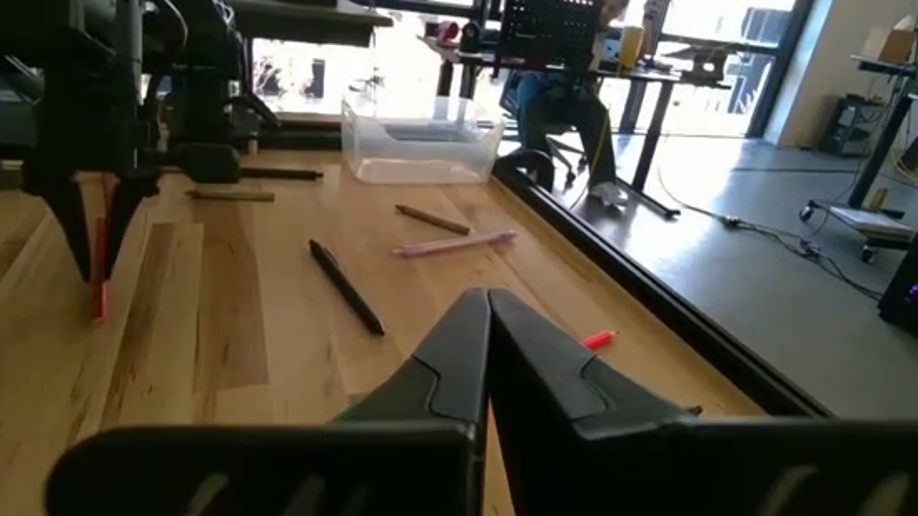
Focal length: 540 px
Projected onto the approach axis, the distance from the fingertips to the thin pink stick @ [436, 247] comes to 15 inches.
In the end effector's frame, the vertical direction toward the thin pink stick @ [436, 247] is down.
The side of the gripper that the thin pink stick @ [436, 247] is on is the left.
